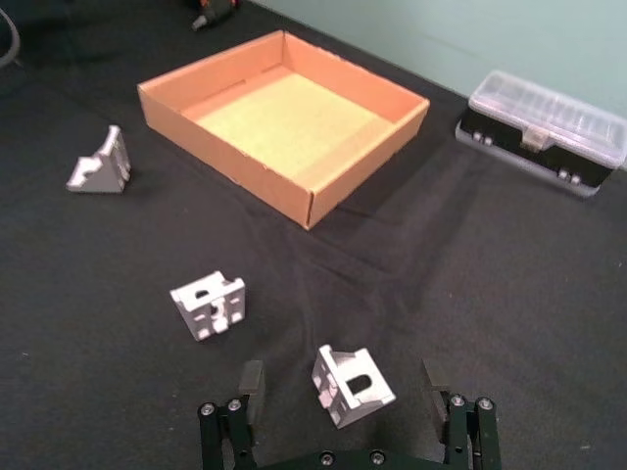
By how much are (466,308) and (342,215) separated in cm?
12.2

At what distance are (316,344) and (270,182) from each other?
0.426 feet

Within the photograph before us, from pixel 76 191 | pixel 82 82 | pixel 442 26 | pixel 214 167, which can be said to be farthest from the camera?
pixel 442 26

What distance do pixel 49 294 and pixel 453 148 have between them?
0.390 metres

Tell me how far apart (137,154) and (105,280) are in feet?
0.445

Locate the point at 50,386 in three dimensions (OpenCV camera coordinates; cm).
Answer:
(-14.6, 8.4, 21.3)

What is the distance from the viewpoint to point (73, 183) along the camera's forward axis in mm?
301

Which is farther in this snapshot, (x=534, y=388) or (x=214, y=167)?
(x=214, y=167)

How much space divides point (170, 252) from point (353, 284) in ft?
0.444

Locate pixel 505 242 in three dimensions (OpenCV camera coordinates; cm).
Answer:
(16.8, 0.6, 33.6)

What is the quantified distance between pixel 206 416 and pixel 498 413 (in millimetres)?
190

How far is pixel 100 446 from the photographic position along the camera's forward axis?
19.7 centimetres

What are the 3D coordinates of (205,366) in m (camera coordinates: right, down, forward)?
(-0.065, 0.079, 0.231)

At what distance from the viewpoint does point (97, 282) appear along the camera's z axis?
257mm

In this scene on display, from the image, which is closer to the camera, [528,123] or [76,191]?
[76,191]

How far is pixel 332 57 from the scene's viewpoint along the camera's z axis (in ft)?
1.430

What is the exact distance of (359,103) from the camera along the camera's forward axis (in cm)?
44.7

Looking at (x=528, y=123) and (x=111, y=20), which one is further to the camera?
(x=111, y=20)

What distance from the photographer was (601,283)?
31.9 cm

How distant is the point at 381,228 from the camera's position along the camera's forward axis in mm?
326

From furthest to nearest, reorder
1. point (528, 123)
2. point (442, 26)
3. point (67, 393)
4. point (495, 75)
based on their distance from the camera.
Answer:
1. point (442, 26)
2. point (495, 75)
3. point (528, 123)
4. point (67, 393)

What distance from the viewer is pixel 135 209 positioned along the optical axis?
0.303 meters

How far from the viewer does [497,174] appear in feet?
1.308
